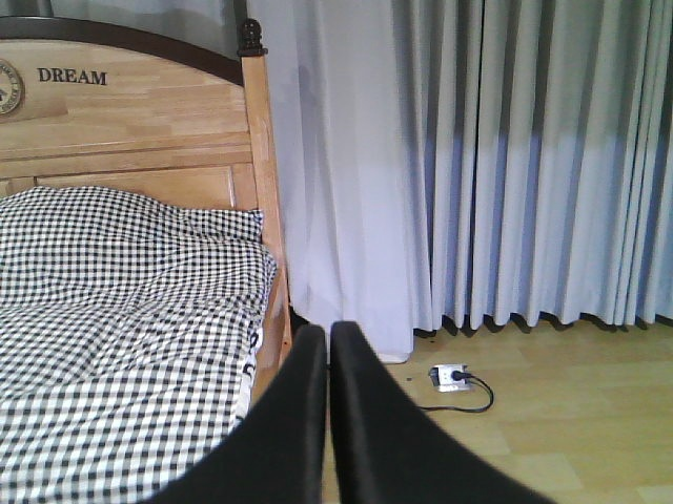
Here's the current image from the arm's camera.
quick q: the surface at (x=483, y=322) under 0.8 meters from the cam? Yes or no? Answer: no
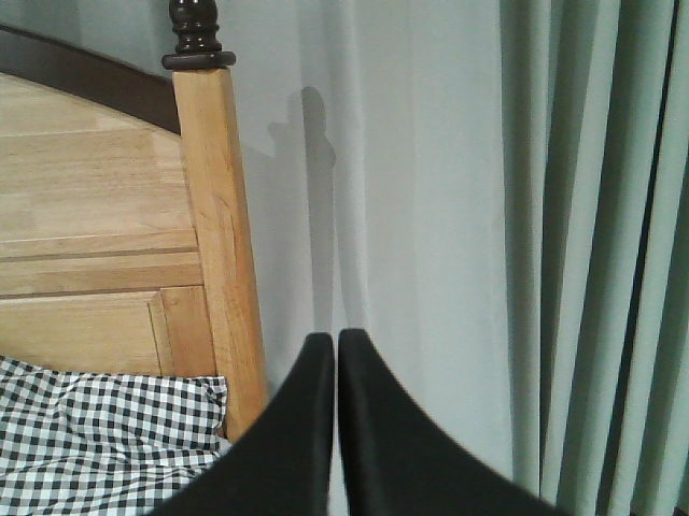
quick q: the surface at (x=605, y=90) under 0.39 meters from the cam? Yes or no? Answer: no
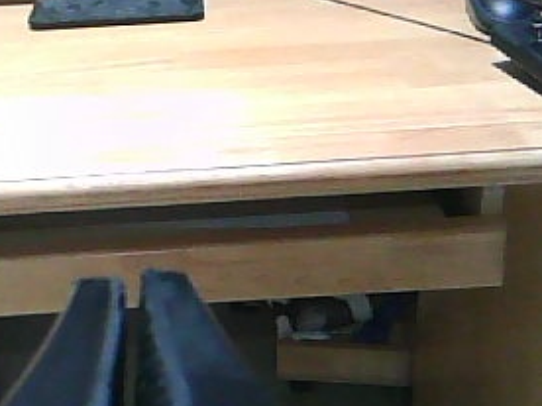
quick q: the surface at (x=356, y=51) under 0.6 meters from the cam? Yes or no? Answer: no
